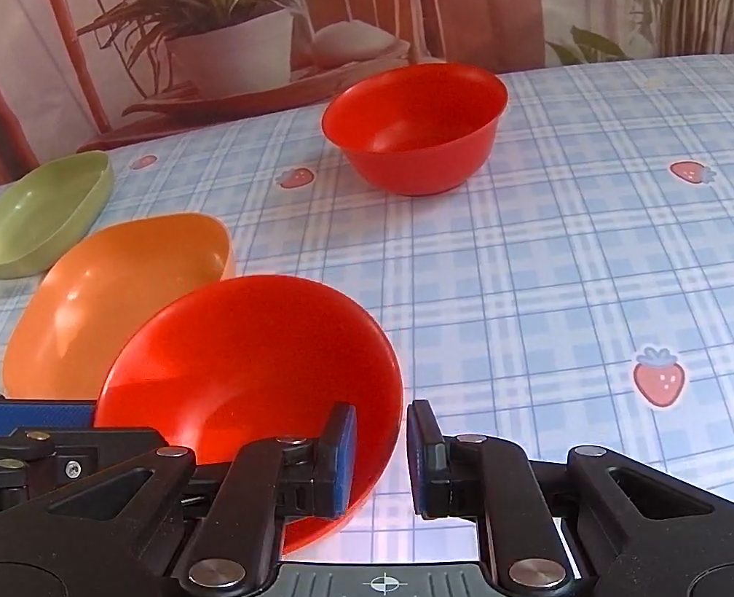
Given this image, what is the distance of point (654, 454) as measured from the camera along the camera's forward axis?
0.199 metres

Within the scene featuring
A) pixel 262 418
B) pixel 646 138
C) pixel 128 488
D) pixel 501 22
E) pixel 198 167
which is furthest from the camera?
pixel 501 22

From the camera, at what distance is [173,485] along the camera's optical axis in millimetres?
79

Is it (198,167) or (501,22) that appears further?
(501,22)

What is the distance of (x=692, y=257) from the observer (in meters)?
0.262

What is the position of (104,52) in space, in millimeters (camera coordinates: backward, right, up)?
(-540, -310, 286)

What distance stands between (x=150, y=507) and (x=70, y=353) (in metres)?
0.291

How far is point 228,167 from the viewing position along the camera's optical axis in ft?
1.417

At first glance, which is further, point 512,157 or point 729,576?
point 512,157

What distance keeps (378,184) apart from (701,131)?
24.4 centimetres

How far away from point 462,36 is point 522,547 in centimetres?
58.7

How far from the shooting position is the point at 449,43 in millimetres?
553

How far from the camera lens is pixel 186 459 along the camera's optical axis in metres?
0.088

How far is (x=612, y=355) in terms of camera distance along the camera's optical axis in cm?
23.7

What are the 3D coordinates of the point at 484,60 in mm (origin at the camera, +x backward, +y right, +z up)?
(-567, 133, 268)

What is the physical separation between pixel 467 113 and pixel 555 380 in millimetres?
204

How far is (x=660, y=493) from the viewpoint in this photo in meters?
0.073

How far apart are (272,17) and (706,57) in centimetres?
44.5

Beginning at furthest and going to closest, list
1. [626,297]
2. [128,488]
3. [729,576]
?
[626,297]
[128,488]
[729,576]

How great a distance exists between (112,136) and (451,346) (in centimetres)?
57.3

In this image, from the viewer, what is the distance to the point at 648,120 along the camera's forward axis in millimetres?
353

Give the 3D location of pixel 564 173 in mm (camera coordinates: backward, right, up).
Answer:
(-331, 128, 80)

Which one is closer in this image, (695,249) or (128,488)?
(128,488)
